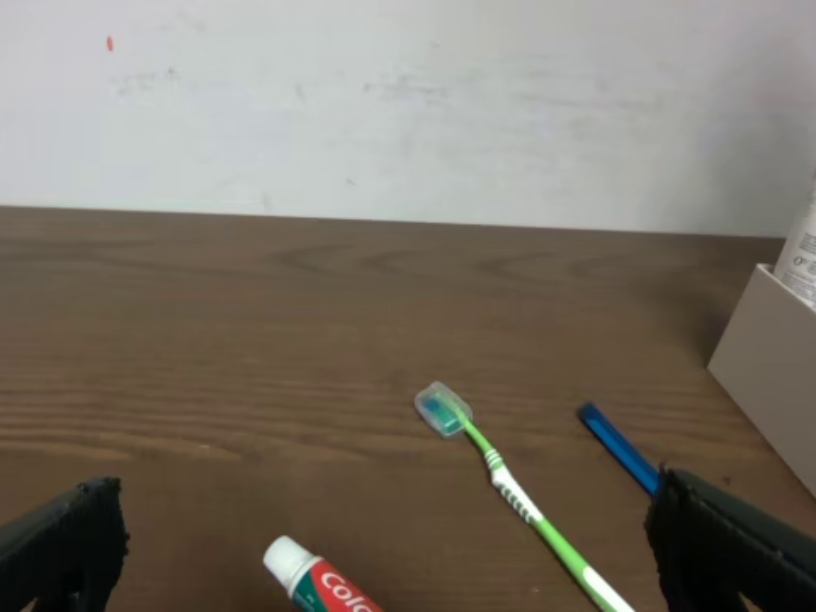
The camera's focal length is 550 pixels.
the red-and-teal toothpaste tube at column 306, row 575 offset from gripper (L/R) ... Left 1.2 inches.
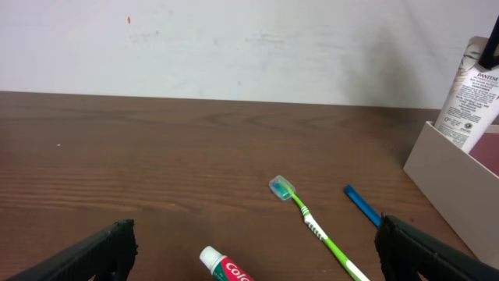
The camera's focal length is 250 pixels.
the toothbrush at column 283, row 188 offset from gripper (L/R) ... Right 1.7 inches.
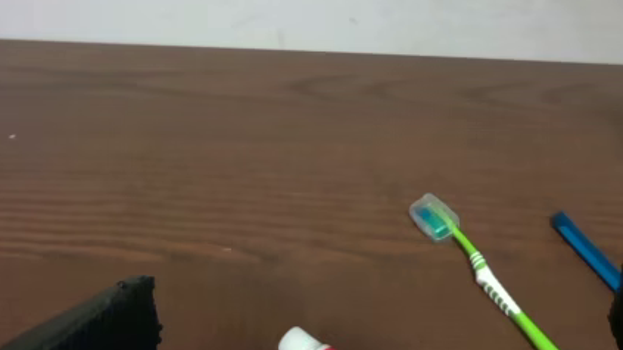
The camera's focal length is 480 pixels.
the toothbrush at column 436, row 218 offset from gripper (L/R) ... Right 1.7 inches.
